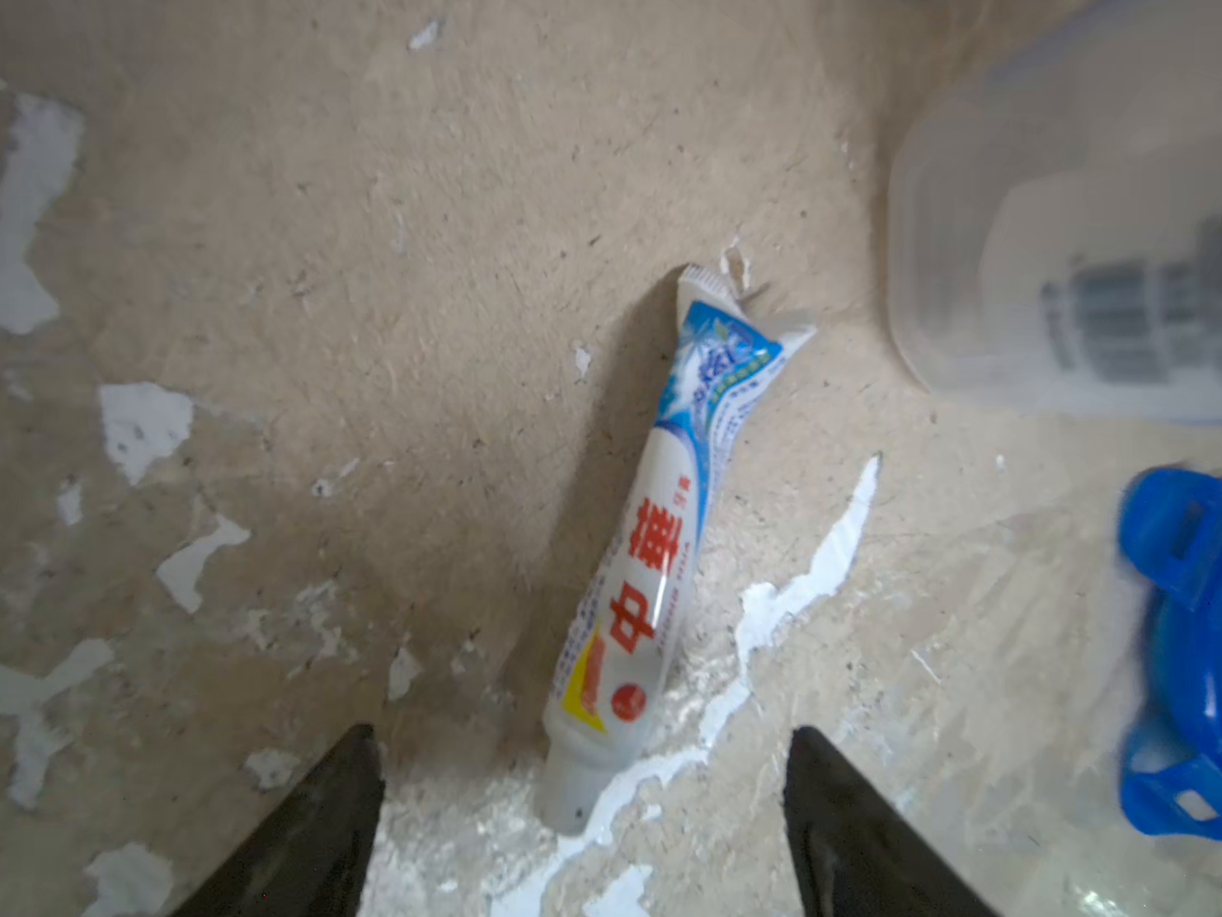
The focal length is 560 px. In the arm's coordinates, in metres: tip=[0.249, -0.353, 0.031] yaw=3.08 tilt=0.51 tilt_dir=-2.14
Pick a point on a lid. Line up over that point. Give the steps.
Lid: pixel (574, 781)
Where the gripper would land: (581, 754)
Gap right in the picture: about -0.001 m
Gap up in the picture: about -0.006 m
Picture right, in the arm's axes = (cos(yaw), sin(yaw)) = (cos(3.08), sin(3.08)) = (-0.998, 0.062)
Picture up, in the arm's axes = (-sin(yaw), cos(yaw)) = (-0.062, -0.998)
Move = gap right * picture right + gap up * picture up = -0.001 * (-0.998, 0.062) + (-0.006) * (-0.062, -0.998) = (0.001, 0.006) m
Goal = tip + move = (0.249, -0.353) + (0.001, 0.006) = (0.250, -0.347) m
Distance to move = sqrt(0.001^2 + 0.006^2) = 0.006 m
Lined up before the move (within 0.02 m)? 0.006 < 0.02, so yes
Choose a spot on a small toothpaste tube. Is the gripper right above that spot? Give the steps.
Small toothpaste tube: pixel (733, 352)
Where the gripper would land: (581, 754)
Gap right in the picture: about 0.028 m
Gap up in the picture: about 0.066 m
Picture right, in the arm's axes = (cos(yaw), sin(yaw)) = (cos(3.08), sin(3.08)) = (-0.998, 0.062)
Picture up, in the arm's axes = (-sin(yaw), cos(yaw)) = (-0.062, -0.998)
Move = gap right * picture right + gap up * picture up = 0.028 * (-0.998, 0.062) + 0.066 * (-0.062, -0.998) = (-0.032, -0.064) m
Goal = tip + move = (0.249, -0.353) + (-0.032, -0.064) = (0.217, -0.417) m
Distance to move = sqrt((-0.032)^2 + (-0.064)^2) = 0.072 m
Lined up (within 0.02 m)? 0.072 >= 0.02, so no
